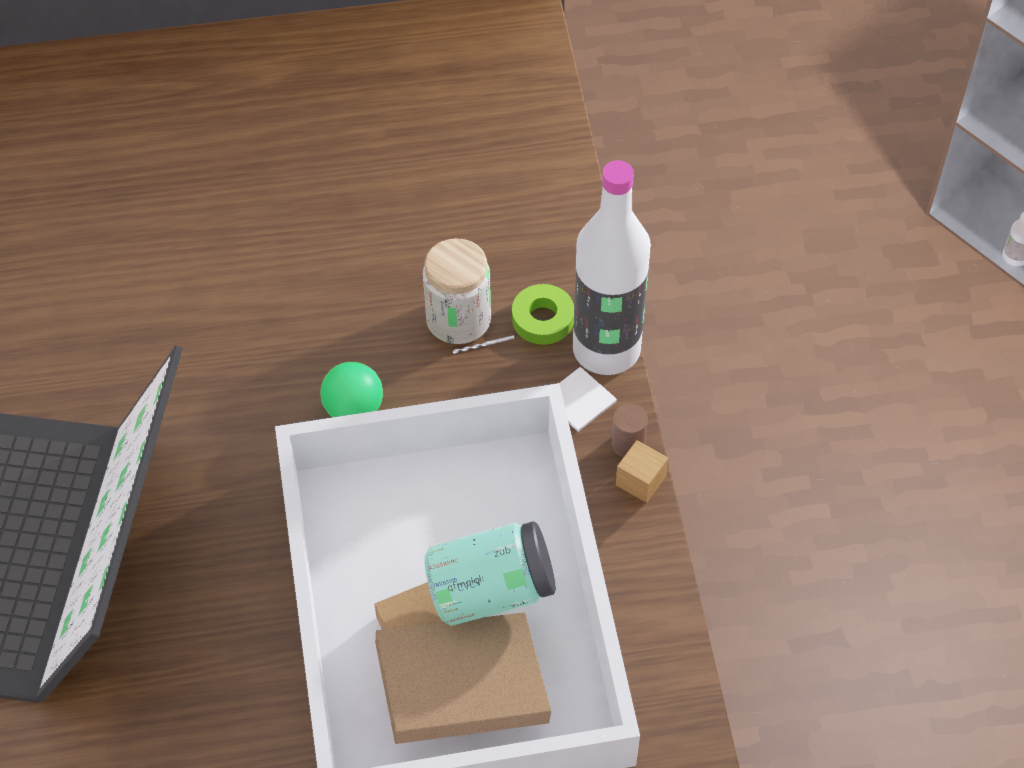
Check which of the surface at (854, 609) and the cube at pixel (641, 471) is farther from the camera.
A. the cube at pixel (641, 471)
B. the surface at (854, 609)
Answer: B
Check which of the tile at pixel (584, 398) and the surface at (442, 732) is farther from the camera.
A. the surface at (442, 732)
B. the tile at pixel (584, 398)
Answer: B
Check which of the surface at (860, 630) and the surface at (102, 160) is farther from the camera.
A. the surface at (102, 160)
B. the surface at (860, 630)
Answer: B
Check which of the surface at (220, 614) and the surface at (570, 150) is farther from the camera.
A. the surface at (220, 614)
B. the surface at (570, 150)
Answer: B
Tell me how far into the scene the jar at pixel (457, 291) sits, measured from the camera.
A. 1.0 m
B. 2.0 m
C. 4.0 m
D. 0.5 m
Answer: B
What depth would a depth sensor at the camera report for the surface at (59, 453)?
A. 0.6 m
B. 1.9 m
C. 1.1 m
Answer: B
Estimate, in the real 3D scene, the distance from the surface at (860, 630) to the cube at pixel (641, 471).
A. 1.8 m
B. 1.0 m
Answer: B
